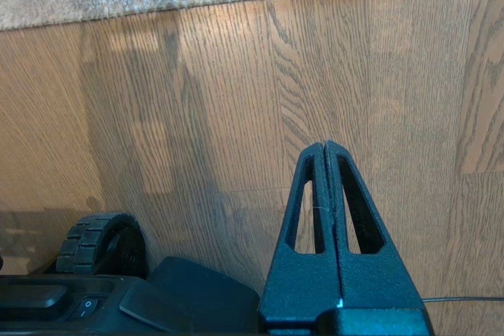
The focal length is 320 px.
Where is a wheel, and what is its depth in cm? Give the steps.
Position in the image: (101, 250)
Opposite edges: (64, 241), (144, 246)
Apparent size = √((144 − 64)² + (246 − 241)²) = 80 px
Physical size ≈ 12.4 cm
Distance from the camera = focal length × physical size / apparent size = 320 × 12.4 / 80 = 49.6 cm
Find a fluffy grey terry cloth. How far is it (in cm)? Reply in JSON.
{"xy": [16, 6], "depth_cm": 40.6}
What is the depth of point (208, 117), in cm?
46.9
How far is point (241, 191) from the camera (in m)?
0.517
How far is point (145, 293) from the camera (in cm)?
36.8
